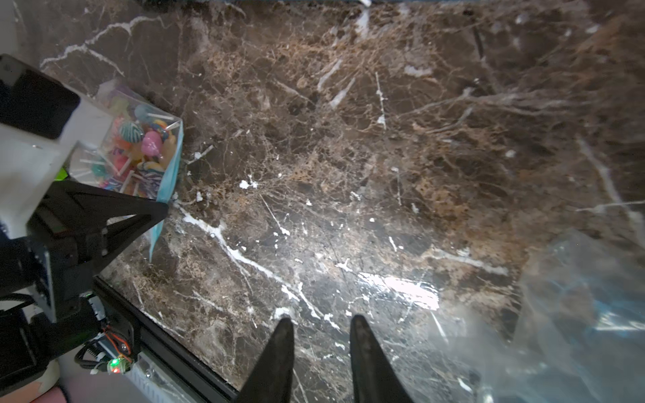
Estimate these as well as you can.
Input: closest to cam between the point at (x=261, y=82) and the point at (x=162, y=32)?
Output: the point at (x=261, y=82)
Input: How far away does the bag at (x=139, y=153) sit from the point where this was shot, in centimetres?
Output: 23.6 cm
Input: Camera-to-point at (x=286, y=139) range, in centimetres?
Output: 18.1 cm
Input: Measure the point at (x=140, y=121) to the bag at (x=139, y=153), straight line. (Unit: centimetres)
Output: 3.2 cm
